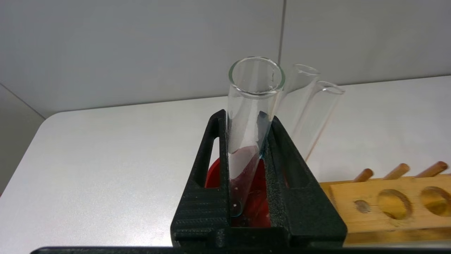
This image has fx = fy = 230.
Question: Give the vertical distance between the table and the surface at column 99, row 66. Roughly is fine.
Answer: ~9 centimeters

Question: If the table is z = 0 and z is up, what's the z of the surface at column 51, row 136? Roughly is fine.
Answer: ~0 centimeters

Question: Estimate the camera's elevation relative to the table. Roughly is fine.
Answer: ~27 centimeters

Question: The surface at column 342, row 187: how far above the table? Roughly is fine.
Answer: ~9 centimeters

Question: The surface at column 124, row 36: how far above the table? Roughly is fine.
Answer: ~13 centimeters

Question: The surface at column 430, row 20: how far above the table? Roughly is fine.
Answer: ~10 centimeters

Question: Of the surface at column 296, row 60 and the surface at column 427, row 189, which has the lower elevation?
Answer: the surface at column 296, row 60

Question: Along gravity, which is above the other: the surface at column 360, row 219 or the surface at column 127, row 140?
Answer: the surface at column 360, row 219

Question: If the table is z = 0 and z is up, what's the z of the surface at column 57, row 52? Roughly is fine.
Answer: ~12 centimeters

